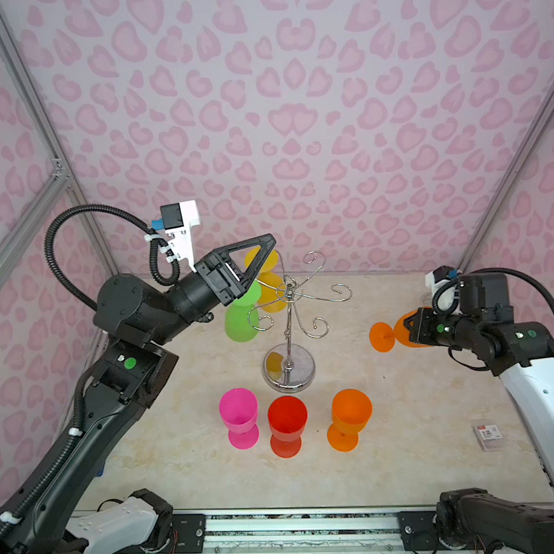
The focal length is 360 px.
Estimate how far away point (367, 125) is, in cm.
89.8
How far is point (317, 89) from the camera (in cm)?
83.4
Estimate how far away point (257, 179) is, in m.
1.00
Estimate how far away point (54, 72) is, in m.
0.80
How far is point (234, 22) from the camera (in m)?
0.74
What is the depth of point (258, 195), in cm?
104.0
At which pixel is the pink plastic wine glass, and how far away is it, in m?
(239, 409), 0.793 m
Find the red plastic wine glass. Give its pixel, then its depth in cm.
(287, 415), 75.2 cm
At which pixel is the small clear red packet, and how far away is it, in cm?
(490, 436), 85.0 cm
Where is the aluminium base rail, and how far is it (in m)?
(372, 543), 0.739 m
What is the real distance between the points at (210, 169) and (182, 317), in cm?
64.2
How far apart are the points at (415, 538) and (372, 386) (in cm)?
34.8
